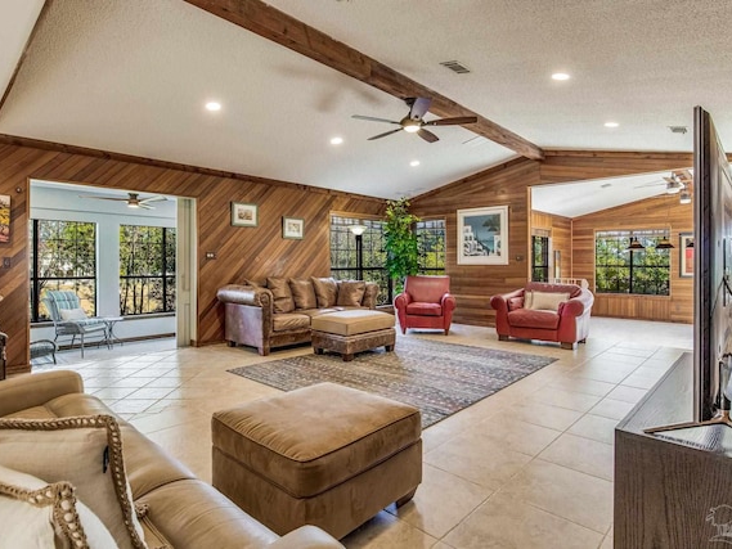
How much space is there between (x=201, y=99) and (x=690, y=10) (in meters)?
3.89

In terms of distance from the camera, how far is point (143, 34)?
307 centimetres

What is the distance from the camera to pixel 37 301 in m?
7.01

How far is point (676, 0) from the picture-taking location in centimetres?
243

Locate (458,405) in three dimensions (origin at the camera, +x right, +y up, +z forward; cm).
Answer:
(76, -108, 346)

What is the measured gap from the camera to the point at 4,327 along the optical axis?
14.7 ft

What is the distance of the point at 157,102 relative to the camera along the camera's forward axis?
4077 millimetres

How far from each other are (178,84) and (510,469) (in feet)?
13.1

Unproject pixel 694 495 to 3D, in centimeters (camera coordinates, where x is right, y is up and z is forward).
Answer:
(86, -58, 111)

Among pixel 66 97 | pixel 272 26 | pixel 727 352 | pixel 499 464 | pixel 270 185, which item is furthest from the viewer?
pixel 270 185

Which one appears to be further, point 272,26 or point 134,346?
point 134,346

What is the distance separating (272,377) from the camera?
14.3 ft

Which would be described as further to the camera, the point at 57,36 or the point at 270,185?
the point at 270,185

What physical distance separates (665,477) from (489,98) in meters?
4.23

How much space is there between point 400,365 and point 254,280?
117 inches

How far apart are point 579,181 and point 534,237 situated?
7.77ft

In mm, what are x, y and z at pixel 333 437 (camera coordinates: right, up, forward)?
(-132, -670, 1728)

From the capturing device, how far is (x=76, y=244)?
24.4 feet

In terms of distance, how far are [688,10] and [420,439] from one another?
115 inches

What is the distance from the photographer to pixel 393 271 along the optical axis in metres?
8.34

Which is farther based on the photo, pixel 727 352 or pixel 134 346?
pixel 134 346

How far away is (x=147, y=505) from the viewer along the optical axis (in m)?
1.13

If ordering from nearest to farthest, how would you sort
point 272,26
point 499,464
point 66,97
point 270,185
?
point 499,464 < point 272,26 < point 66,97 < point 270,185
